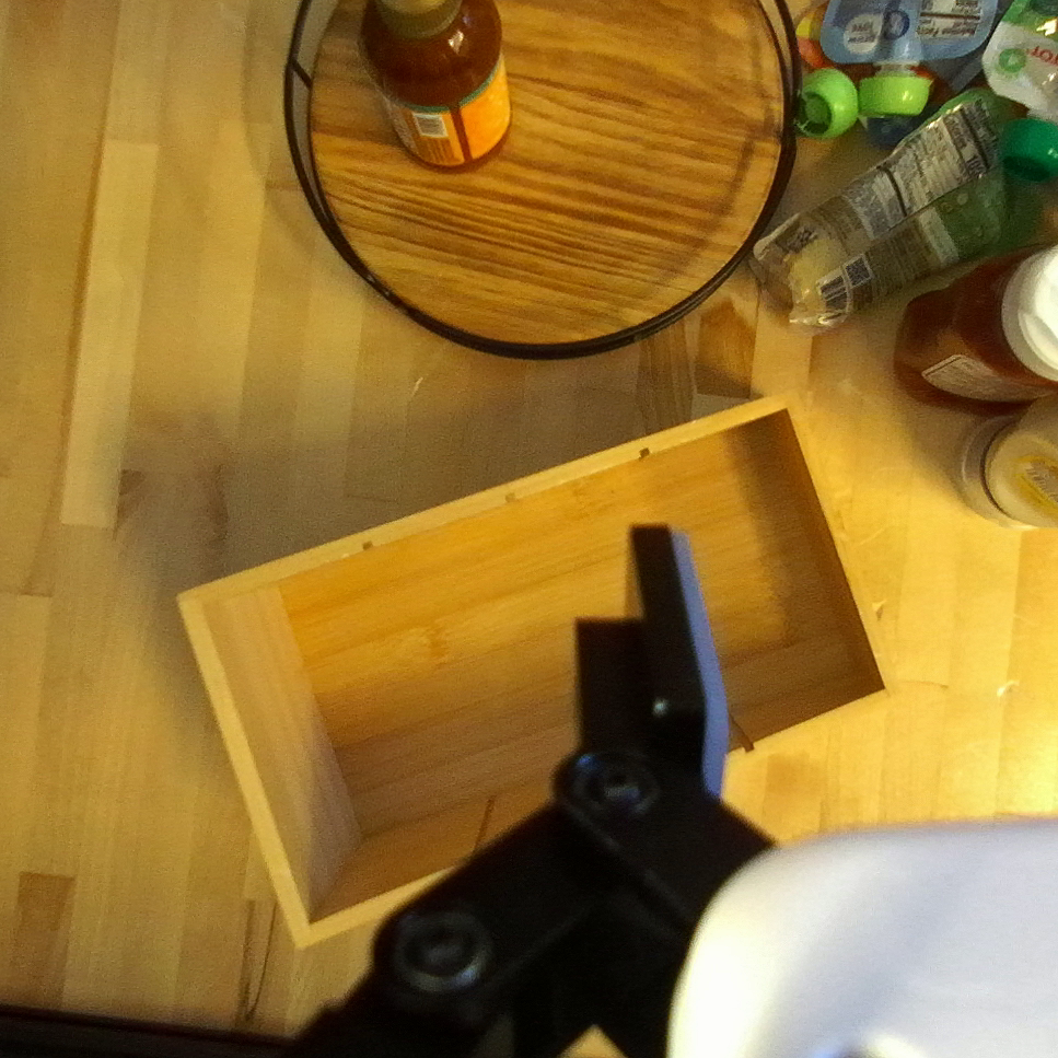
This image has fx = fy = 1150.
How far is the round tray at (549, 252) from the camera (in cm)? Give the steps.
Physical size ≈ 24.4 cm
Edges: (286, 117), (790, 117)
Size in the image = 790 − 286 = 504 px
Distance = focal length × physical size / size in the image = 1150 × 24.4 / 504 = 55.7 cm
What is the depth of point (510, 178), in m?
0.551
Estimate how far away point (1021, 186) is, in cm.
55.0
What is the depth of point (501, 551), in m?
0.563
